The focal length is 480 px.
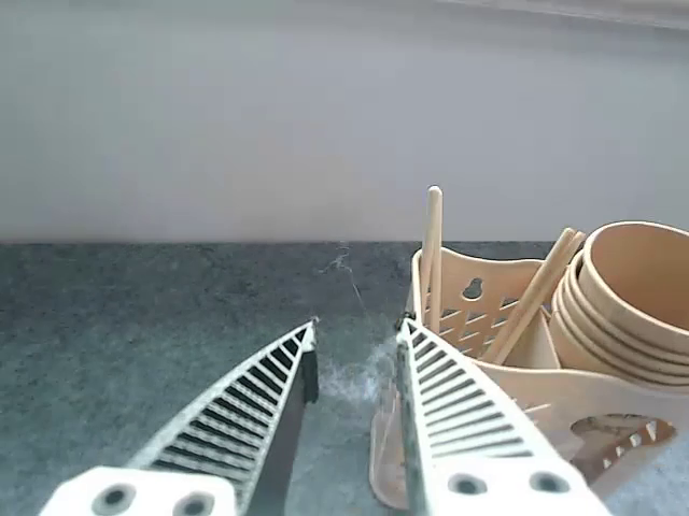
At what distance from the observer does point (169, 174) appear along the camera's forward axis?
444 millimetres

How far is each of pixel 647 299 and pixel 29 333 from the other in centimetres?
43.1

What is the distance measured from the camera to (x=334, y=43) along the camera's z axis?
1.258 feet

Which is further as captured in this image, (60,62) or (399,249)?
(399,249)

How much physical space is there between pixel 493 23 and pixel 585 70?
3.97 inches

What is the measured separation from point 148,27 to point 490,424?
38.0 centimetres

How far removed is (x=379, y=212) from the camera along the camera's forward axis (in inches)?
19.54

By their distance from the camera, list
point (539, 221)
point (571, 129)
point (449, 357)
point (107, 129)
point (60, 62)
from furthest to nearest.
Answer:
point (539, 221), point (571, 129), point (107, 129), point (60, 62), point (449, 357)

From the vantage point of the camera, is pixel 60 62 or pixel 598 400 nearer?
pixel 598 400

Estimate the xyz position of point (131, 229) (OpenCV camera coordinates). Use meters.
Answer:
(-0.207, -0.028, 0.475)

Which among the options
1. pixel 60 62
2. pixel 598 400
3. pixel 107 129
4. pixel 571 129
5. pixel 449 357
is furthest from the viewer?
pixel 571 129

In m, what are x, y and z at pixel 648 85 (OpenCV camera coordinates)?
(0.275, -0.156, 0.440)

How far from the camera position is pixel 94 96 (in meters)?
0.39

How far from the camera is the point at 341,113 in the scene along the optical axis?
424 millimetres

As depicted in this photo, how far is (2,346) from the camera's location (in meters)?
0.38

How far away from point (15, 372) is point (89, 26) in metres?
0.26

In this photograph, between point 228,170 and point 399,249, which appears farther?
point 399,249

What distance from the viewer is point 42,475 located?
0.31 m

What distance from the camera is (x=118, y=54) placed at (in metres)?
0.37

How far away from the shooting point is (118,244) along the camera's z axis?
0.48 m

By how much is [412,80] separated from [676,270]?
256 millimetres

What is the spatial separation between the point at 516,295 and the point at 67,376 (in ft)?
1.06

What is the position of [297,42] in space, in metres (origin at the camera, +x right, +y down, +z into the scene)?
(-0.037, -0.168, 0.380)
